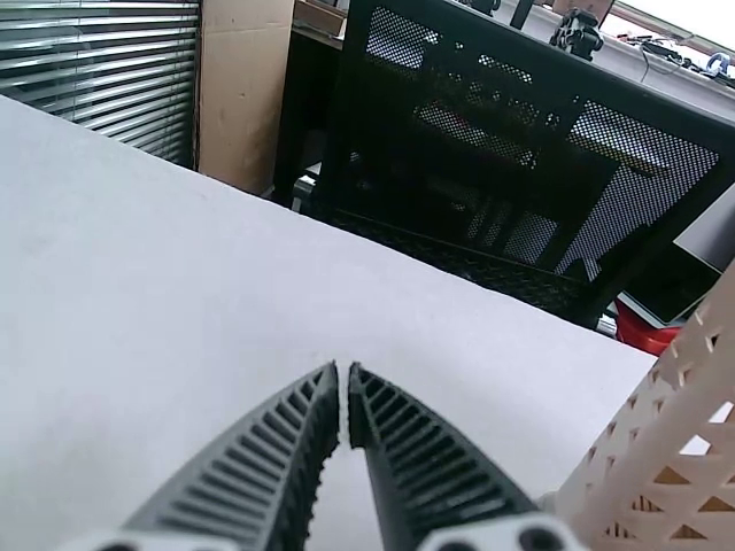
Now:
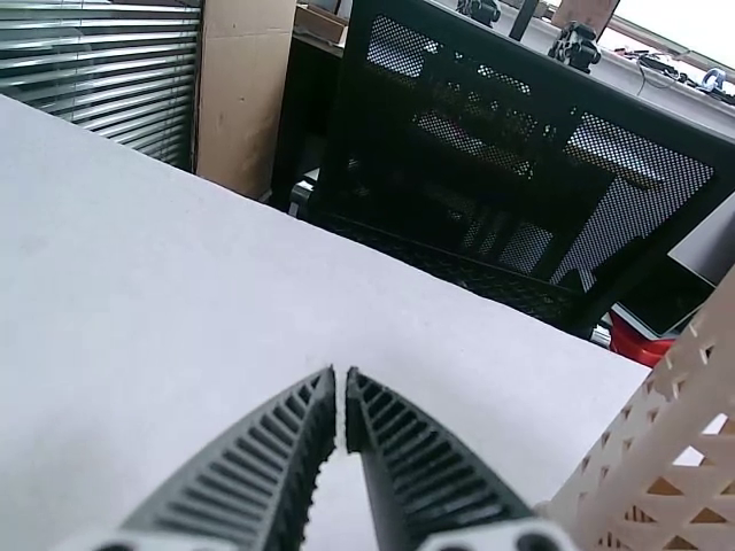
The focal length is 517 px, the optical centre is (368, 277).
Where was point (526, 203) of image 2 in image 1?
[529, 193]
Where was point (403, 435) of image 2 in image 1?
[406, 430]
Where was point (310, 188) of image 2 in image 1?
[312, 183]
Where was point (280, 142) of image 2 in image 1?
[282, 137]
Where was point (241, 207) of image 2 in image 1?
[243, 203]
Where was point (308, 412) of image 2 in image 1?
[310, 409]
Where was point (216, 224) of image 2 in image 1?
[218, 221]
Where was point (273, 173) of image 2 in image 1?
[275, 169]
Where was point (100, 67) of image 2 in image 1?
[100, 65]
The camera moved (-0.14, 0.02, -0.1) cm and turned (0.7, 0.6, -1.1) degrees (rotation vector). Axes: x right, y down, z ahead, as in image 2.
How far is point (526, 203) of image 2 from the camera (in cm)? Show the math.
Match in image 1: (529, 193)
Lens distortion: small
With the camera's turn undone = (529, 193) rotated by (-0.7, -0.6, 1.1) degrees = (524, 203)
Parallax in x = 524 − 526 = -2 px, too small to triangulate
Estimated depth ≈ 59.5 cm
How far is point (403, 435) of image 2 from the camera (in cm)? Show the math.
Match in image 1: (406, 430)
Lens distortion: small
With the camera's turn undone = (406, 430) rotated by (-0.7, -0.6, 1.1) degrees = (398, 437)
Parallax in x = 398 − 403 = -5 px, too small to triangulate
Estimated depth ≈ 10.7 cm
